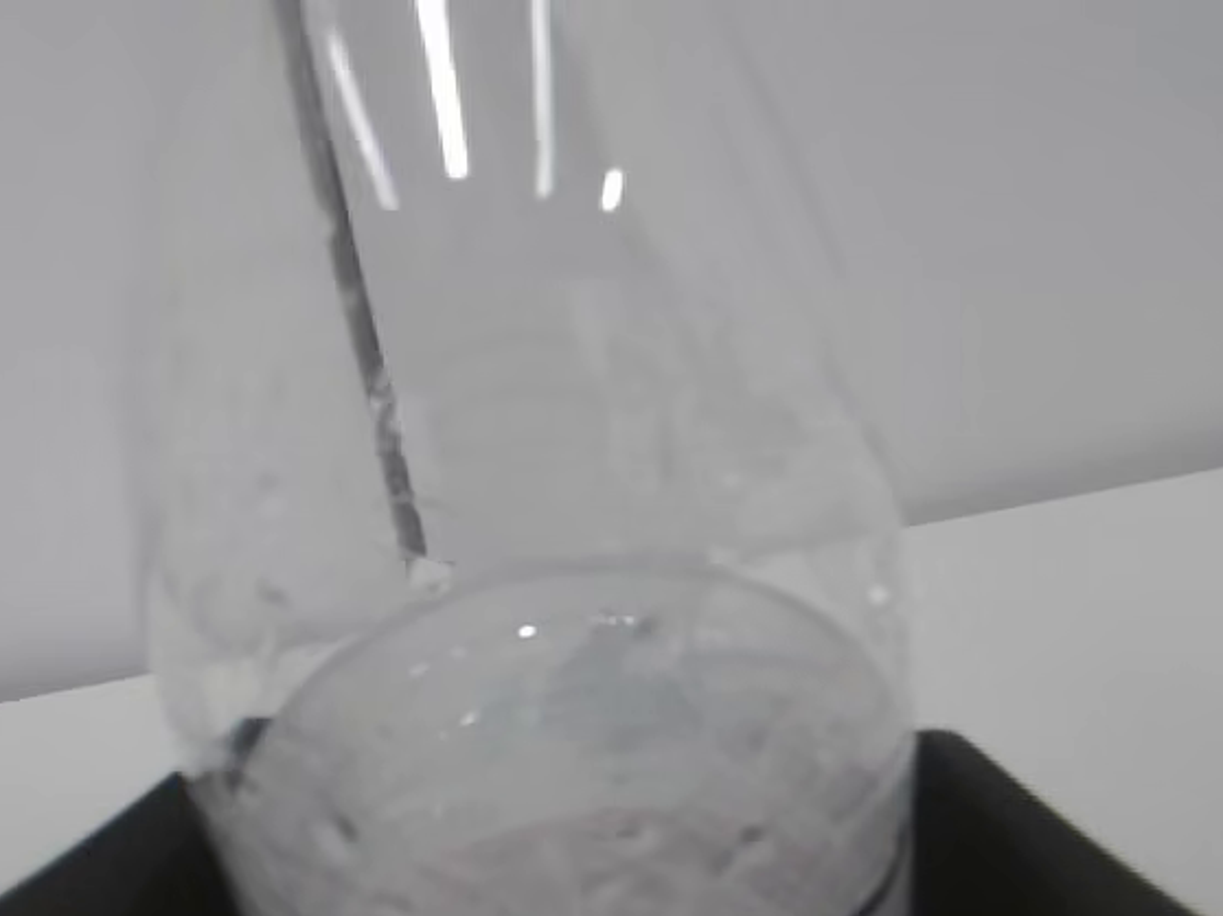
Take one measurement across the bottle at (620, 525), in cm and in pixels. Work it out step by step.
Actual span ≈ 24.9 cm
Endpoints: (141, 525), (897, 525)
Span in pixels = 897 - 141 = 756 px
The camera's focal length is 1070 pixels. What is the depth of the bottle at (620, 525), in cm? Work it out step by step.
Distance from the camera = focal length × actual span / span in pixels = 1070 × 24.9 / 756 = 35.2 cm
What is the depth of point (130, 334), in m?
0.326
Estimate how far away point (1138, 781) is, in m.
0.249
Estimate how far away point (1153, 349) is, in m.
0.363
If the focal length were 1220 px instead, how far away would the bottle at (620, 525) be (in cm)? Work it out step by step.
Distance from the camera = focal length × actual span / span in pixels = 1220 × 24.9 / 756 = 40.2 cm
